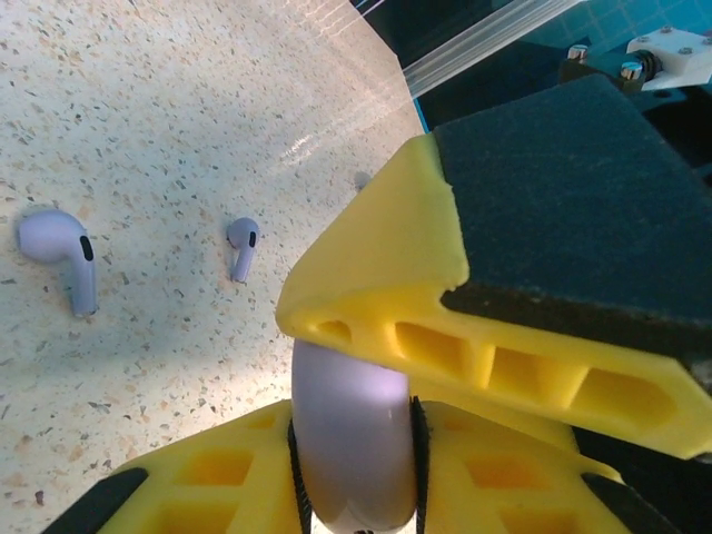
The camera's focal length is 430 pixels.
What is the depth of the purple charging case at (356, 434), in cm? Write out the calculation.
True size ≈ 1.8 cm
Edges: (297, 437), (411, 432)
Size in pixels = √((411 - 297)² + (437 - 432)²) = 114 px
Distance = focal length · true size / size in pixels = 430 · 1.8 / 114 = 6.8 cm
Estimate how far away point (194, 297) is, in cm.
17.3
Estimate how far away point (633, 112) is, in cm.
6.2
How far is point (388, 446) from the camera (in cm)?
6.7
